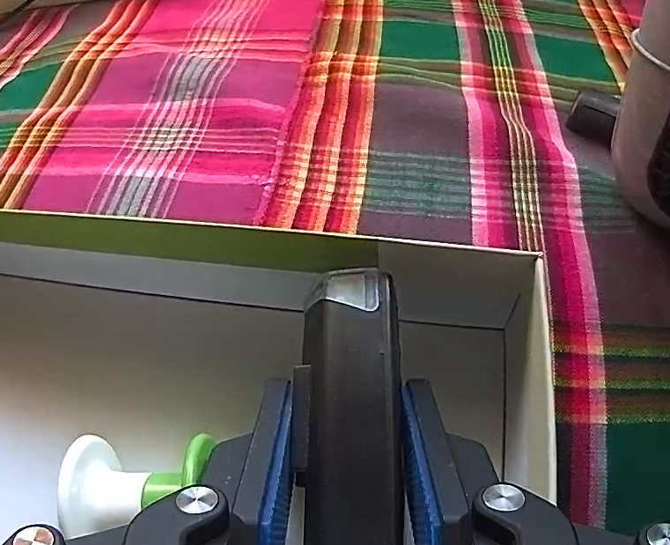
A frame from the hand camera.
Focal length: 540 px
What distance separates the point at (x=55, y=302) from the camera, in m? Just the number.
0.157
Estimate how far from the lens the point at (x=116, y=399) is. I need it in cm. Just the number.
13.9
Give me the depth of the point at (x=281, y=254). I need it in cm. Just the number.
13.2
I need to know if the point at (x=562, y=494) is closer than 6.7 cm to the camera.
No.
